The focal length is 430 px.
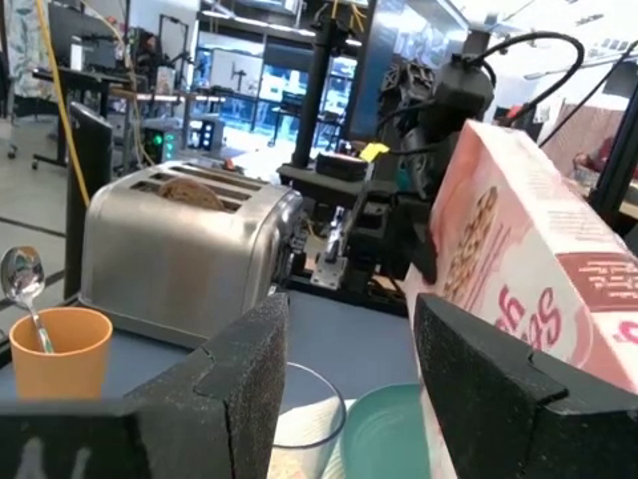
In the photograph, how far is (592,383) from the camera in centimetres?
6.3

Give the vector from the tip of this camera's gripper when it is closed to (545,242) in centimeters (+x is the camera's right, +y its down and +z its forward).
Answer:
(10.5, -1.8, 10.7)

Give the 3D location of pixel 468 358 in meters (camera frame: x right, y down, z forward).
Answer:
(0.027, 0.021, 0.077)

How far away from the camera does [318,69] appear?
1171mm

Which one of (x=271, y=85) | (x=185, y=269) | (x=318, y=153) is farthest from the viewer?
(x=271, y=85)

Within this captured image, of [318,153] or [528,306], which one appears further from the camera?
[318,153]

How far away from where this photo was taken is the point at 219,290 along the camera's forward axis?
531 mm

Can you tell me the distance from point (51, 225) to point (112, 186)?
10.332 feet

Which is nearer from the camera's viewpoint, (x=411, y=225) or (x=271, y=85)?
(x=411, y=225)

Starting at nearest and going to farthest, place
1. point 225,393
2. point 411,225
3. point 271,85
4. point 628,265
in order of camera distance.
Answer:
point 225,393, point 628,265, point 411,225, point 271,85

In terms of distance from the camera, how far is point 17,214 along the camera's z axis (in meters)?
3.23

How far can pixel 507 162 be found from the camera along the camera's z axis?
0.29 meters

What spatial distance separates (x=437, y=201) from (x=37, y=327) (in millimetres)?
387

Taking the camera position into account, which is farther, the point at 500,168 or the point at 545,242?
the point at 500,168

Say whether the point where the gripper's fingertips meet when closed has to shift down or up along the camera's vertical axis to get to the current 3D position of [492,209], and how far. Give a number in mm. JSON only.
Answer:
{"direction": "up", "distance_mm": 40}

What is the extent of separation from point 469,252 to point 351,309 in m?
0.50

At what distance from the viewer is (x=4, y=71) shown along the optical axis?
4398 millimetres

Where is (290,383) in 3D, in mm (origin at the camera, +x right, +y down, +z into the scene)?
(-37, 185, 549)

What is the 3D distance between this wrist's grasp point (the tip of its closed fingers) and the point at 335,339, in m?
0.58

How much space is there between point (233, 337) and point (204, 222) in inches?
18.13

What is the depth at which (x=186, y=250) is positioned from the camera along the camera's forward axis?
52.0 cm

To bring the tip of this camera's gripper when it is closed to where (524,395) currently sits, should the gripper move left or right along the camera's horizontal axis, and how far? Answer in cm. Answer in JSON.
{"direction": "right", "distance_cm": 2.0}

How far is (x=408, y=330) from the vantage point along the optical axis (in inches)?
29.80

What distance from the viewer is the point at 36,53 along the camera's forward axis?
456.2cm

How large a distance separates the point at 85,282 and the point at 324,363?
337mm

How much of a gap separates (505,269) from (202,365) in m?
0.22

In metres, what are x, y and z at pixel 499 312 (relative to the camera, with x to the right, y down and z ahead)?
(0.104, 0.042, 0.247)
